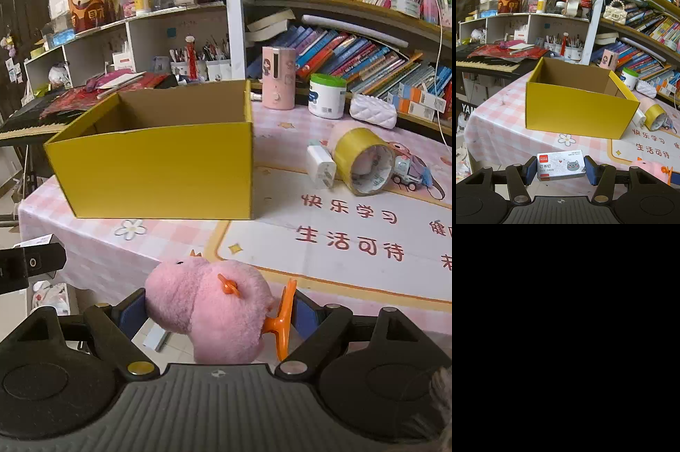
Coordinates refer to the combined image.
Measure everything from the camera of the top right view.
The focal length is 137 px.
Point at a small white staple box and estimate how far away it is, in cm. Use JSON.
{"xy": [561, 165], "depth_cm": 13.9}
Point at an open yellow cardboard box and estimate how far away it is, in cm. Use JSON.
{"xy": [579, 109], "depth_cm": 27.9}
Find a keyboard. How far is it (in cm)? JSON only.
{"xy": [475, 63], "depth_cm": 60.0}
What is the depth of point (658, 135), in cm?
39.9
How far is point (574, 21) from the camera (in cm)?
81.7
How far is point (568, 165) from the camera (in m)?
0.139
